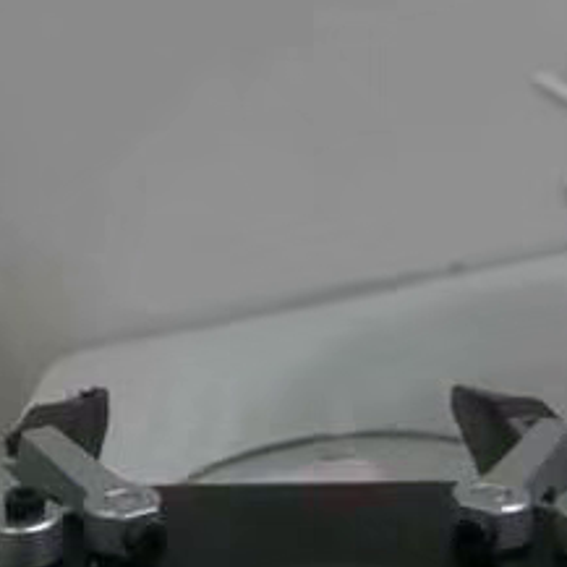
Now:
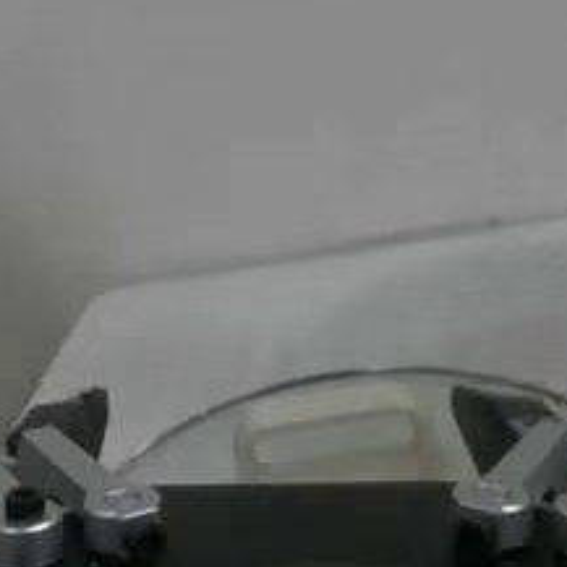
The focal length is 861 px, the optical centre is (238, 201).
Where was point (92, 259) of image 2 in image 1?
[49, 323]
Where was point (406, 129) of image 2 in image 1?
[364, 177]
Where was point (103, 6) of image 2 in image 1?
[50, 64]
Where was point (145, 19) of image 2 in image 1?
[94, 76]
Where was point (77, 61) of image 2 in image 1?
[26, 121]
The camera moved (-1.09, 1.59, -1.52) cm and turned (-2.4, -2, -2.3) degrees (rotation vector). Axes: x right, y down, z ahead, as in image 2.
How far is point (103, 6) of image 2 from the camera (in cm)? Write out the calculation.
In image 1: (50, 64)
Lens distortion: small
Without the rotation = (50, 64) rotated by (2.4, 2, 2.3) degrees = (86, 21)
Parallax in x = 86 - 103 = -17 px
Pixels from centre = 86 - 238 = -152 px
Depth = (focal length * move right - pixels from centre * move ahead) / parallax = (861 * (-1.09) - (-152) * (-1.52)) / (-17) = (-938.49 - 231.04) / (-17) = -1169.53 / (-17) = 68.8 cm
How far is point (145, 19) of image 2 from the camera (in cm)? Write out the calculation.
In image 1: (94, 76)
Lens distortion: small
Without the rotation = (94, 76) rotated by (2.4, 2, 2.3) degrees = (130, 35)
Parallax in y = 35 - 19 = 16 px
Pixels from centre = 35 - 201 = -166 px
Depth = (focal length * move down - pixels from centre * move ahead) / parallax = (861 * 1.59 - (-166) * (-1.52)) / 16 = (1368.99 - 252.32) / 16 = 1116.67 / 16 = 69.8 cm
